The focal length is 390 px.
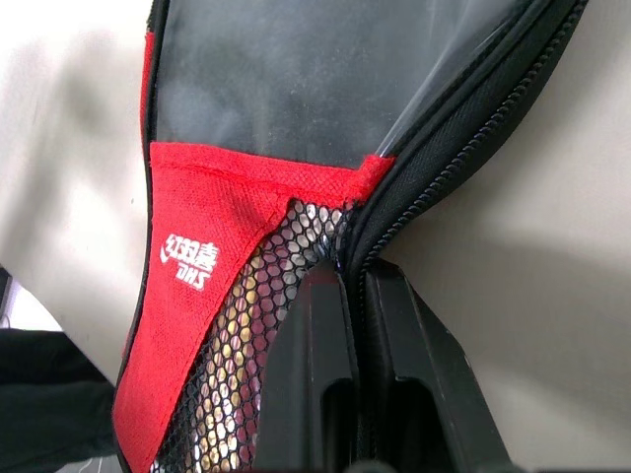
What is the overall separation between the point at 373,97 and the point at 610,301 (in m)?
0.070

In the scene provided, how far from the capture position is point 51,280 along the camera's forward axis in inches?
9.81

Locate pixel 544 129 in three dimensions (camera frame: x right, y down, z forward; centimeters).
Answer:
(5.5, -2.6, 9.2)

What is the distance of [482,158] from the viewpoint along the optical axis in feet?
0.251

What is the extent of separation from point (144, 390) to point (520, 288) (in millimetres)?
121

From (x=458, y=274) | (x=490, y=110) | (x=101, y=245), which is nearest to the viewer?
(x=490, y=110)

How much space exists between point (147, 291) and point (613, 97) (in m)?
0.149

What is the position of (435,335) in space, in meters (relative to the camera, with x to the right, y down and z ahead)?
(0.021, 0.017, 0.067)

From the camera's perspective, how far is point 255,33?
0.407 feet

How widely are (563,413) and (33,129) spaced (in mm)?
367

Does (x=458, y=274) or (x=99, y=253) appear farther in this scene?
(x=99, y=253)

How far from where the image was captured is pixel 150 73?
0.162m

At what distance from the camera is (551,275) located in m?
0.089

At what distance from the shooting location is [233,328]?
0.340 ft

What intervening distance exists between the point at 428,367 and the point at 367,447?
0.020 m

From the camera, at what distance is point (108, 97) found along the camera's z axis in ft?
0.776

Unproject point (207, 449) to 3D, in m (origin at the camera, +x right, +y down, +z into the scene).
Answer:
(-0.028, 0.058, 0.106)

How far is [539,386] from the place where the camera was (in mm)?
88

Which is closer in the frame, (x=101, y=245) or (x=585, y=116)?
(x=585, y=116)

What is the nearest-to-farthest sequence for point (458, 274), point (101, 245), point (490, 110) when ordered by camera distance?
point (490, 110), point (458, 274), point (101, 245)

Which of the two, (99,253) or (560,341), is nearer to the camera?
(560,341)

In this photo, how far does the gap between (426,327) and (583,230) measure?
48 millimetres

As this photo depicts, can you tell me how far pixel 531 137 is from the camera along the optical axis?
93 millimetres
